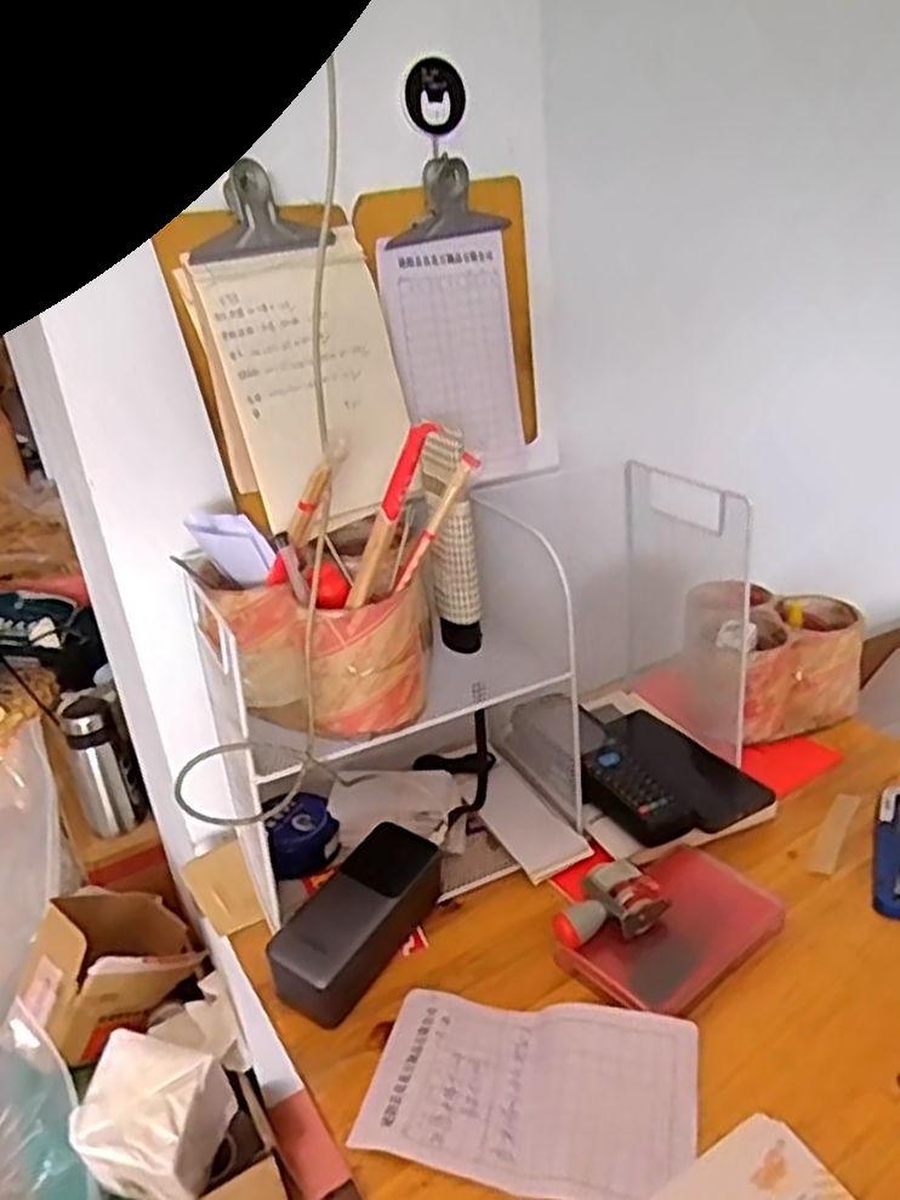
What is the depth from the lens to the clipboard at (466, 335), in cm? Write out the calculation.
Edge pixels: (437, 149), (483, 482)
Real span across the view ≈ 26.3 cm
Span in pixels = √((483 - 437)² + (482 - 149)²) = 336 px
Focal length ≈ 870 px
Depth = focal length · real span / span in pixels = 870 · 26.3 / 336 = 68.1 cm
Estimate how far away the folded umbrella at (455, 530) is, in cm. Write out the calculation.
Edge pixels: (440, 430), (462, 654)
Real span across the view ≈ 16.3 cm
Span in pixels = √((462 - 440)² + (654 - 430)²) = 225 px
Depth = focal length · real span / span in pixels = 870 · 16.3 / 225 = 63.0 cm
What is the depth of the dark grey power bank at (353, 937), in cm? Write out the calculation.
Edge pixels: (422, 837), (286, 1005)
Real span across the view ≈ 14.4 cm
Span in pixels = √((422 - 286)² + (1005 - 837)²) = 216 px
Depth = focal length · real span / span in pixels = 870 · 14.4 / 216 = 58.0 cm
